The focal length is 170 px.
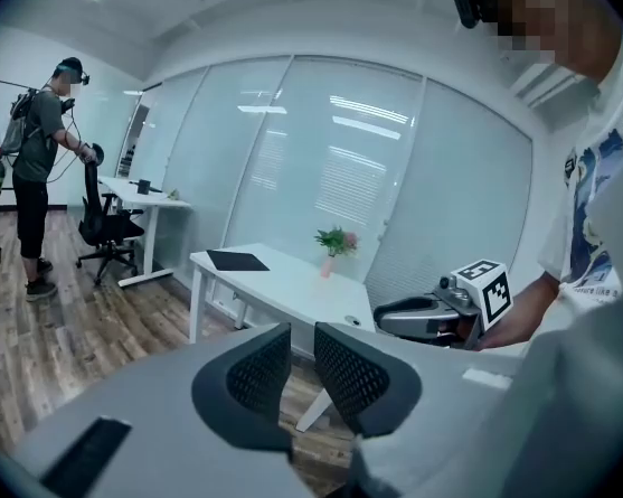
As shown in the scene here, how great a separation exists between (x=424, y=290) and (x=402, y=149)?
3.222 ft

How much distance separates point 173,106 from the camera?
1.358 meters

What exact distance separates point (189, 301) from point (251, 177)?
1275mm

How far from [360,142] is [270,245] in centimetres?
100.0

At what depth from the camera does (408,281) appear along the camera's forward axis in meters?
1.062

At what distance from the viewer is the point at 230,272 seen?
2.155 feet

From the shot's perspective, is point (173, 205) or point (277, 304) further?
point (173, 205)

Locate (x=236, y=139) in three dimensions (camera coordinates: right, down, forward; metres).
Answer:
(-0.650, -0.944, 1.217)

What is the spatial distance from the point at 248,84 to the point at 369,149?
1329 mm

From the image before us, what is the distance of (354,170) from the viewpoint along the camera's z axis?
41.69 inches

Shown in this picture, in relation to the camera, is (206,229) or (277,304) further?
(206,229)

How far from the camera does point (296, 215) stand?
1.190 meters

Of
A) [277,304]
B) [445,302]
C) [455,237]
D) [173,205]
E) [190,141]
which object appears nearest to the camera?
[445,302]

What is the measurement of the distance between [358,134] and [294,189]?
606mm

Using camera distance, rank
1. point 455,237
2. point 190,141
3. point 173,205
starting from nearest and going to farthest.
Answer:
point 455,237
point 173,205
point 190,141

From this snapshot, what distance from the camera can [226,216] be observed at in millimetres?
1323

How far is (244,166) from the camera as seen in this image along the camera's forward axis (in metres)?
1.217

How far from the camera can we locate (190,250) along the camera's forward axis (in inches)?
57.95

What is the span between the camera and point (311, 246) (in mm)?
1193

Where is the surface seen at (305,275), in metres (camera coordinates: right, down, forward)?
(-0.031, 0.150, 0.936)

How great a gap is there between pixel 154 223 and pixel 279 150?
1269 millimetres

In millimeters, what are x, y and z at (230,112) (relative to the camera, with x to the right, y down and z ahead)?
(-752, -1265, 1200)

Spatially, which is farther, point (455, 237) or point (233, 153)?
point (233, 153)
